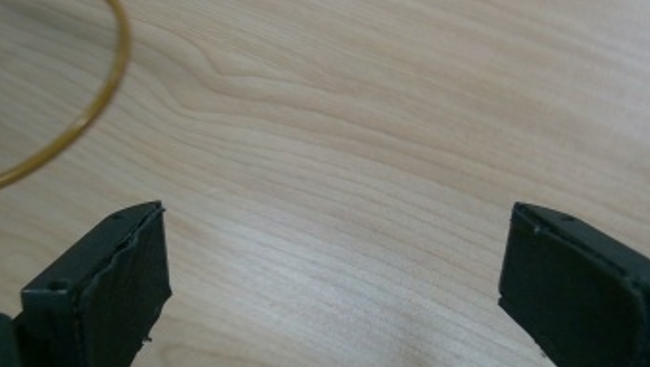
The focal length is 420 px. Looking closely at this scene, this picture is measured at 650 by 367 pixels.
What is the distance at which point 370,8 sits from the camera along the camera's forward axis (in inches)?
8.75

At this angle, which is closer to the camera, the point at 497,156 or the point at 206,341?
the point at 206,341

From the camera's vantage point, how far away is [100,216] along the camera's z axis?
16.6cm

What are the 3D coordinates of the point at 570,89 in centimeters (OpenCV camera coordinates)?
(11.0, -4.2, 19.7)

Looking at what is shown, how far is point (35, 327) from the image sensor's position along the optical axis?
0.193 ft

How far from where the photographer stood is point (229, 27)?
0.710 ft

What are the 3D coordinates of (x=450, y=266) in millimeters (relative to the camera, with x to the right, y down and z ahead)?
(46, 31, 157)

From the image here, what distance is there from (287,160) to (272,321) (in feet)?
0.22

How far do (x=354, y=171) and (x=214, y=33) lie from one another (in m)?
0.11

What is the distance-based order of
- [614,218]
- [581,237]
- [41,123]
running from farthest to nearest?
[41,123] → [614,218] → [581,237]

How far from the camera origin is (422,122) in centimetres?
18.8

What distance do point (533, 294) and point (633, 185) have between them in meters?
0.12

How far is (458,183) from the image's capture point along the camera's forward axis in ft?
0.57

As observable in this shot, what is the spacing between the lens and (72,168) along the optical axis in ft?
0.58

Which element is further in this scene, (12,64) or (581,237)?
(12,64)

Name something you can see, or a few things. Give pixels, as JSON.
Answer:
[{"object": "ring", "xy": [108, 91]}]

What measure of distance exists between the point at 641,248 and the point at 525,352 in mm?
62

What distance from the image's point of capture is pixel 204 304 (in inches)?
5.88
